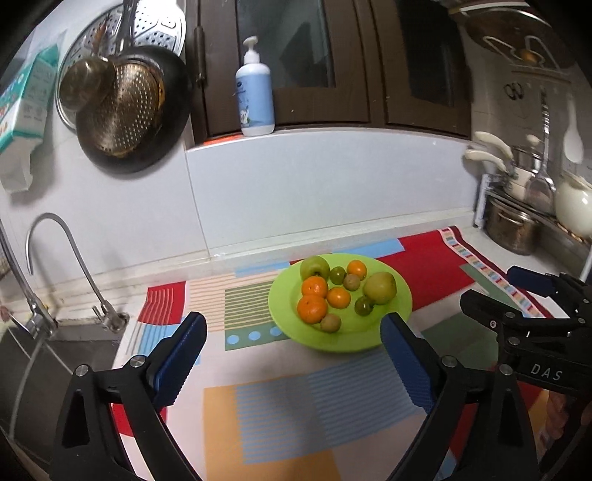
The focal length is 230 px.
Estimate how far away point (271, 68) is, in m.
0.336
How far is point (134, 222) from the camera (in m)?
0.344
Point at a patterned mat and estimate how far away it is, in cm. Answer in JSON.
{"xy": [259, 400], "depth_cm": 21.3}
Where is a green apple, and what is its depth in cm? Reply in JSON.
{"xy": [314, 267], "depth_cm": 35.6}
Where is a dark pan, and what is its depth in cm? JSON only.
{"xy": [130, 111], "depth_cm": 22.0}
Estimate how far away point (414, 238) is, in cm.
45.9
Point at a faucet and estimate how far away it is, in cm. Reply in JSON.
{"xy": [111, 318], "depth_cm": 31.2}
